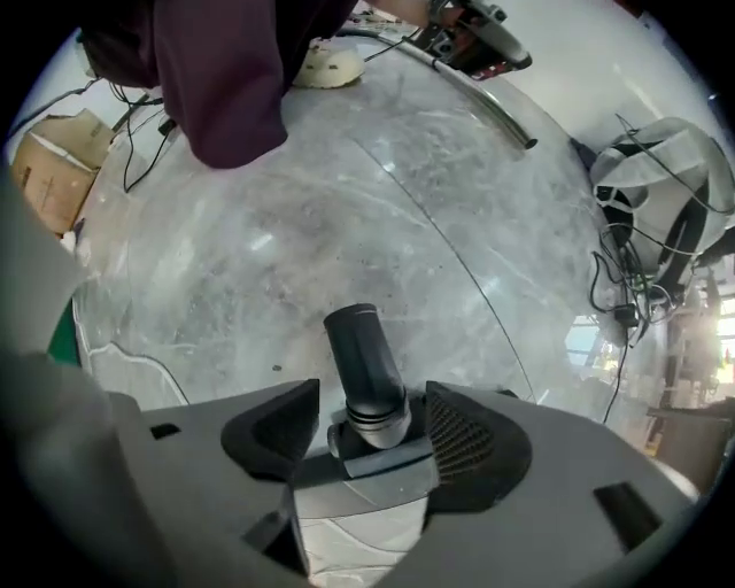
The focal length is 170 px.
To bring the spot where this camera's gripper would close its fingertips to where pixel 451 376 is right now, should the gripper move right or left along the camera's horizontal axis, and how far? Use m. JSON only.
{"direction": "right", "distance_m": 0.086}

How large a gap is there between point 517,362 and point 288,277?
258 mm

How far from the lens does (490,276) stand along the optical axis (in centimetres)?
16.2

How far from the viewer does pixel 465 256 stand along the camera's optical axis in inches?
6.43

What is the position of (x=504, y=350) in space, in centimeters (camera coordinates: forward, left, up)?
(15.3, -14.4, -5.9)

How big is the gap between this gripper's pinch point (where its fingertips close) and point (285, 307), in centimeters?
9.3

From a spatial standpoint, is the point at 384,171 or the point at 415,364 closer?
the point at 415,364

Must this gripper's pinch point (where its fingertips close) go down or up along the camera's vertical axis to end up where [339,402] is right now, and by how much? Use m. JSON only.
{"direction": "down", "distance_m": 0.045}

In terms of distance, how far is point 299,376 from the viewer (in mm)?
144

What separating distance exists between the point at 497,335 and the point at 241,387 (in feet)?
0.878

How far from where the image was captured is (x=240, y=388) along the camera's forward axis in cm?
13.9

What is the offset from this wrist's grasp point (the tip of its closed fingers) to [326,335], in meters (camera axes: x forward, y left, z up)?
(0.044, 0.032, 0.016)

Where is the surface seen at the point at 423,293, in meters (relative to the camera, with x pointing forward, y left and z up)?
(0.157, -0.049, 0.002)

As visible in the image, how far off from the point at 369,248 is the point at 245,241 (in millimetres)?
131

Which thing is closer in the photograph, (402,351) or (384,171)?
(402,351)

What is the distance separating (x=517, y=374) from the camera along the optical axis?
151 millimetres

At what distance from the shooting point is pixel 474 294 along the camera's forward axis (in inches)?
6.25

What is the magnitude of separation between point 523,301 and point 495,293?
4.4 cm

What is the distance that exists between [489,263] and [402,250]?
98mm

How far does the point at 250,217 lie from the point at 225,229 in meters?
0.035

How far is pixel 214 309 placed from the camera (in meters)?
0.146

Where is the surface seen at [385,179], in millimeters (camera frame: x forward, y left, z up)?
(171, -17, 128)

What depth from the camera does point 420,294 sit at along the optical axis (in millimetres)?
156

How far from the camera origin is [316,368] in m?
0.145
